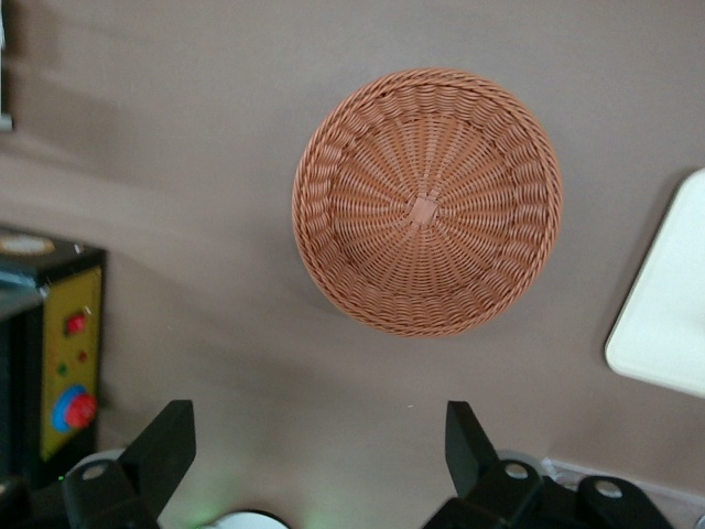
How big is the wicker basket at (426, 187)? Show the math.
Real size ~ 28.9 cm
Edges: (293, 202), (560, 202)
Size in pixels = 560 - 293 = 267 px
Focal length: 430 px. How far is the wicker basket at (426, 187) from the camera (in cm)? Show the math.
Distance = focal length * real size / size in pixels = 430 * 28.9 / 267 = 46.5 cm
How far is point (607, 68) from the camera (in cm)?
46.9
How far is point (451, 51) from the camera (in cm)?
47.5
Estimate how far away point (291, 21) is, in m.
0.48
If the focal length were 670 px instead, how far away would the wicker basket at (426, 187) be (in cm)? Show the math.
Distance = focal length * real size / size in pixels = 670 * 28.9 / 267 = 72.5 cm
